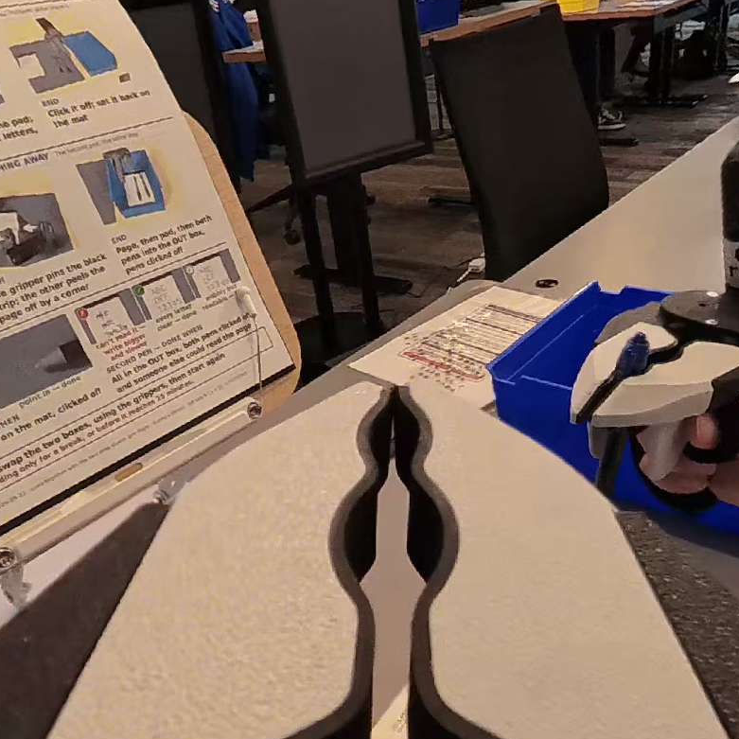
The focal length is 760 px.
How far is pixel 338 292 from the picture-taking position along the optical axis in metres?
3.109

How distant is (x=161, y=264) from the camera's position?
1.775 ft

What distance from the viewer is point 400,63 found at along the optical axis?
1.150 m

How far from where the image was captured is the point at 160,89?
0.559 metres

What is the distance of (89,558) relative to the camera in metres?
0.087

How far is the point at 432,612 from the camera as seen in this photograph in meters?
0.079
